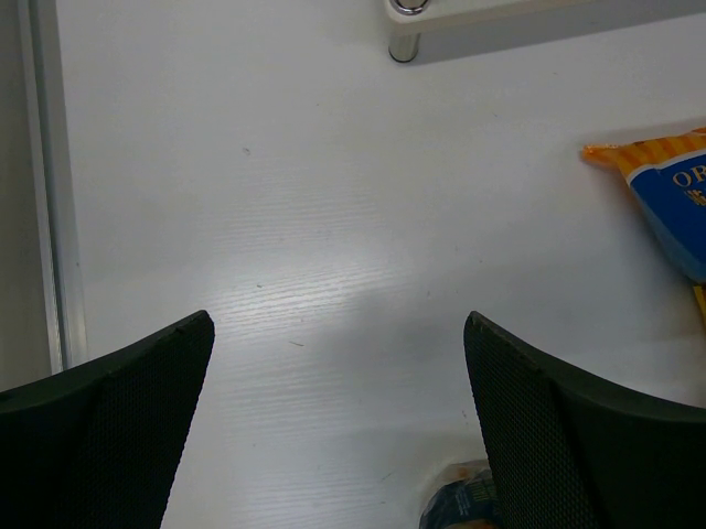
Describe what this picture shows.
Two dark gripper fingers reach over a white, lightly wood-grained surface, with an orange and blue packet at the right, a partly hidden item in clear wrapping at the bottom, and a white piece with a metal leg at the top.

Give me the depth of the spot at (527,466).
around 91 mm

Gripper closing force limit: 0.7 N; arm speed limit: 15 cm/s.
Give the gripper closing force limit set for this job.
The gripper closing force limit is 0.7 N.

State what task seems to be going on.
The gripper seems to be moving over a white surface, perhaps to pick up one of the packaged items.

